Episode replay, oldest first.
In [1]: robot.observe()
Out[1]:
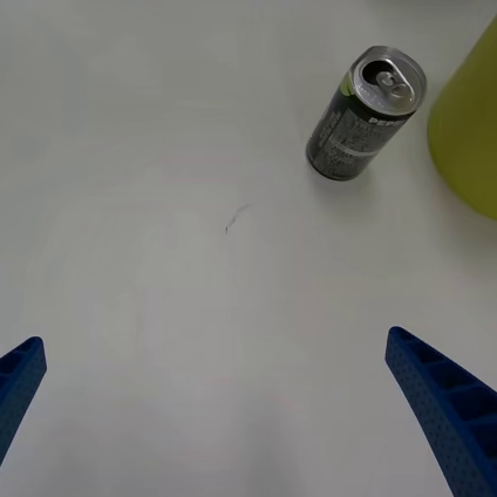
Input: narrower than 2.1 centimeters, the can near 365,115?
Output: No.
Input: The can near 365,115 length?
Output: 11.0 centimeters.
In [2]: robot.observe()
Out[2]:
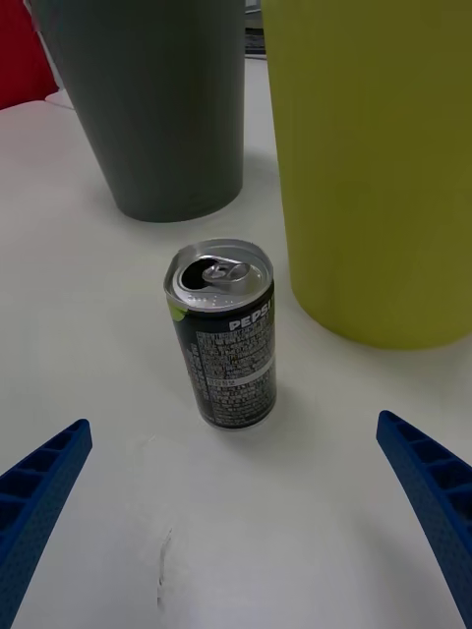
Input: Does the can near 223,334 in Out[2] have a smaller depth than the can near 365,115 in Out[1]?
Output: Yes.
